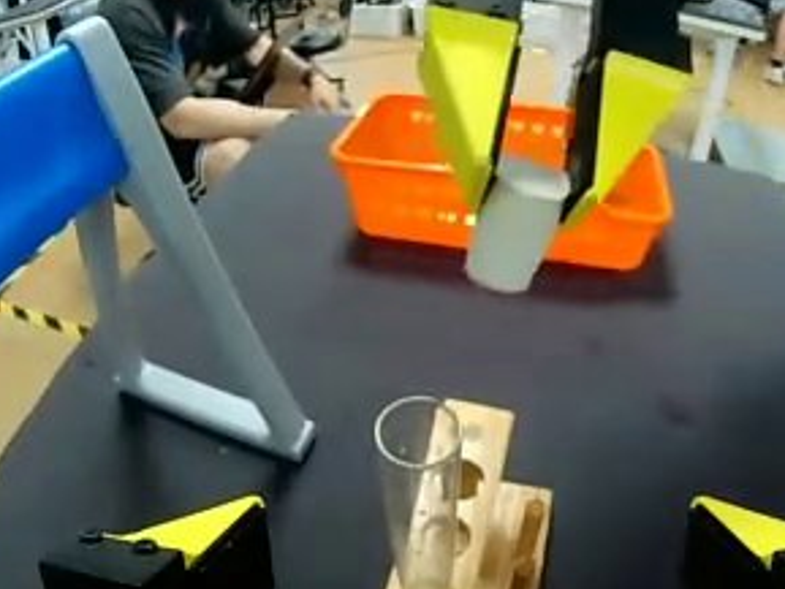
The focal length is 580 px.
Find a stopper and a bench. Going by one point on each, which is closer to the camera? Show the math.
Stopper: pixel (520, 218), depth ≈ 11.5 cm
Bench: pixel (718, 405), depth ≈ 39.8 cm
Compare the depths: 11.5 < 39.8
Closer: stopper
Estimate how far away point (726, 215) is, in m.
0.593
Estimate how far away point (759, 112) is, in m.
2.919
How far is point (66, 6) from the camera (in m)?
2.117
